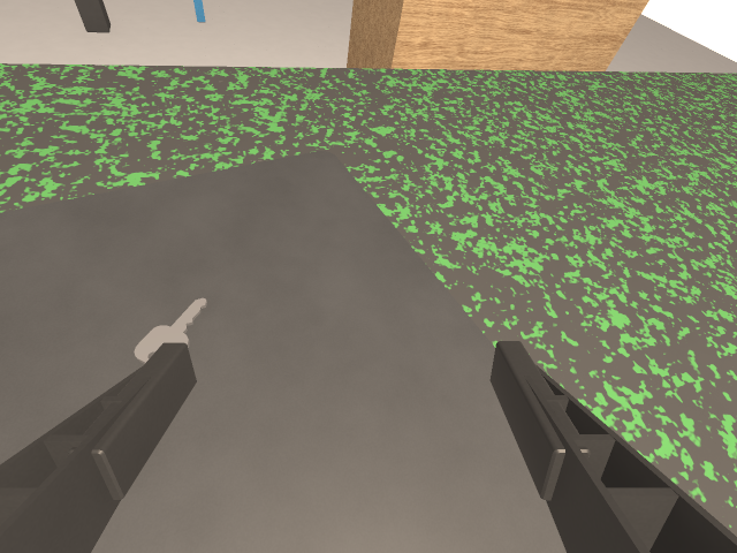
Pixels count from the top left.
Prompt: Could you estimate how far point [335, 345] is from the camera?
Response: 19.1 centimetres

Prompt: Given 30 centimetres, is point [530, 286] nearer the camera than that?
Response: yes

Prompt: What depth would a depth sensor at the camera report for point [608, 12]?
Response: 119.3 centimetres

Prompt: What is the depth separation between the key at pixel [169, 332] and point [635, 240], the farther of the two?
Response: 11.0 centimetres

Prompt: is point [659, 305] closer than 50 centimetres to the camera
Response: yes

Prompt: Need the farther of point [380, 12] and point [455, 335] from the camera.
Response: point [380, 12]

